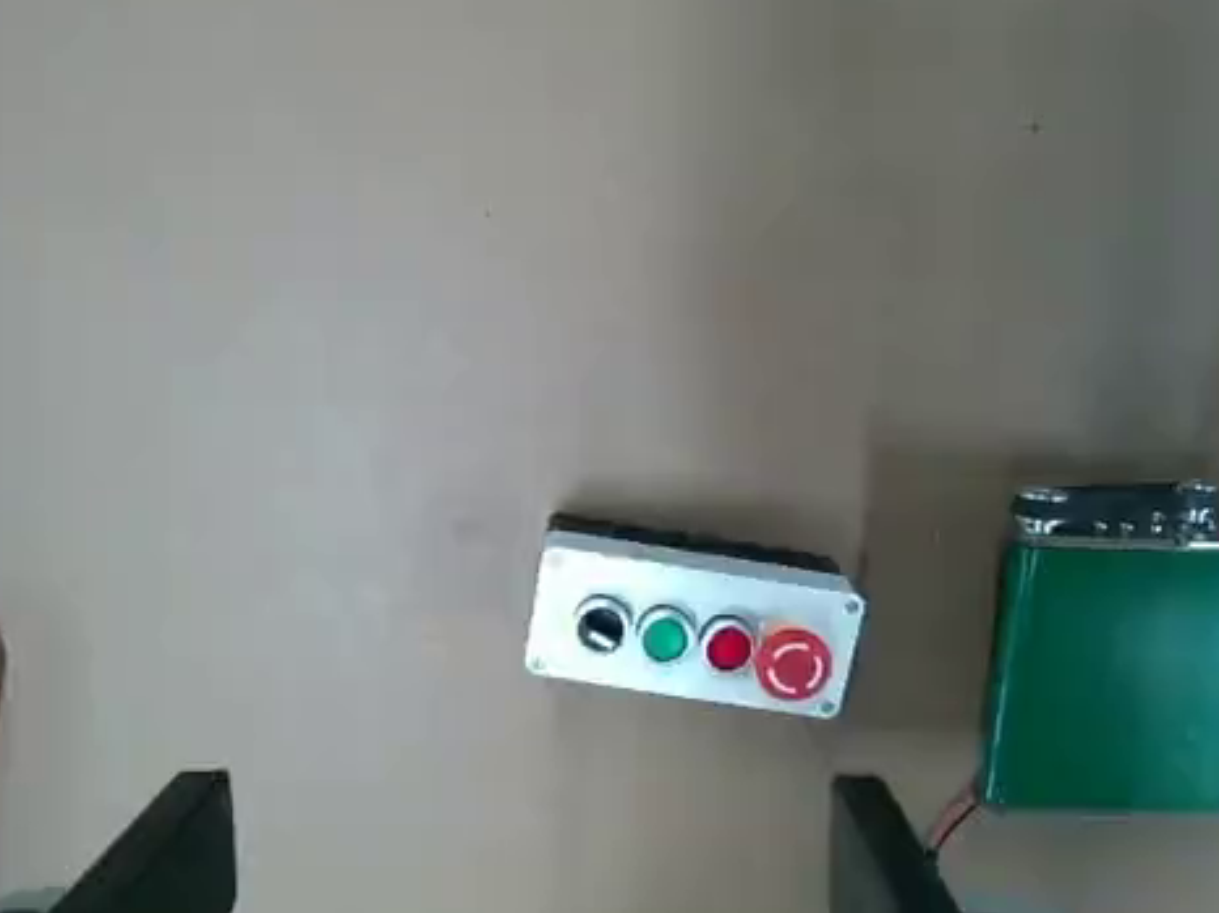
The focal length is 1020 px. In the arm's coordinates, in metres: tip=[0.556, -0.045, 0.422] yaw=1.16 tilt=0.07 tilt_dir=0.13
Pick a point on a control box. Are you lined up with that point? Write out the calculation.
Control box: pixel (694, 639)
Where the gripper would land: (564, 413)
Error right in the picture: about 0.066 m
Error up in the picture: about -0.109 m
Picture right, in the arm's axes = (cos(yaw), sin(yaw)) = (cos(1.16), sin(1.16)) = (0.399, 0.917)
Picture up, in the arm's axes = (-sin(yaw), cos(yaw)) = (-0.917, 0.399)
Move = error right * picture right + error up * picture up = 0.066 * (0.399, 0.917) + (-0.109) * (-0.917, 0.399) = (0.126, 0.017) m
New position = tip + move = (0.556, -0.045) + (0.126, 0.017) = (0.682, -0.028) m
Length of the move = sqrt(0.126^2 + 0.017^2) = 0.127 m
Lined up (within 0.02 m)? 0.127 >= 0.02, so no
